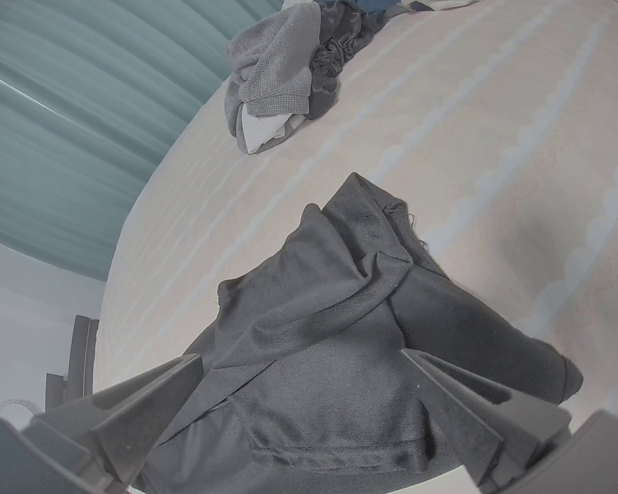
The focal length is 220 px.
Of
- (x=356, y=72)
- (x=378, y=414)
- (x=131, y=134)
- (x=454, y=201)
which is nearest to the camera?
(x=378, y=414)

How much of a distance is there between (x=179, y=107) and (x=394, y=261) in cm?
156.7

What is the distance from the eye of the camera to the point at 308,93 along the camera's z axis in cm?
23.4

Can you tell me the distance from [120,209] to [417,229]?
79.92 inches

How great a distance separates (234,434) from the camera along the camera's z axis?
157 mm

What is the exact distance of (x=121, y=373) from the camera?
0.39 metres

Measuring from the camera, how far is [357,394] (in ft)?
0.40

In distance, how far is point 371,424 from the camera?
0.11 meters

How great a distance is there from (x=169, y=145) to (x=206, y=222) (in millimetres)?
1349

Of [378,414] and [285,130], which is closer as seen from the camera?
[378,414]

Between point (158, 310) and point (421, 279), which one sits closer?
point (421, 279)

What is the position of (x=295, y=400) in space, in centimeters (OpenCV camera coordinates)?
(-0.9, 11.3, 14.0)

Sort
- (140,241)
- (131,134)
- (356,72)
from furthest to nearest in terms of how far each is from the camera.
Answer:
(131,134), (140,241), (356,72)

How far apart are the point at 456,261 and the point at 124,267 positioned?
3.296 feet

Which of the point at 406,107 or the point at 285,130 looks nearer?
the point at 406,107

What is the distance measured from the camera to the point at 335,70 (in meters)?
0.27

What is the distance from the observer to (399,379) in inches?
4.34

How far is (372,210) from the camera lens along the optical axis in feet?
0.50

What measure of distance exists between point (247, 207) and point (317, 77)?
0.19 meters

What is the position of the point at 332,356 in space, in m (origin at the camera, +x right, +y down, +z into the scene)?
(0.017, 0.076, 0.142)

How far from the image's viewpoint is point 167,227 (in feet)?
1.54

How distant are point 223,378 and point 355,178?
0.23m

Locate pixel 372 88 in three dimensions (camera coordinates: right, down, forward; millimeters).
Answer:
(79, -190, 223)
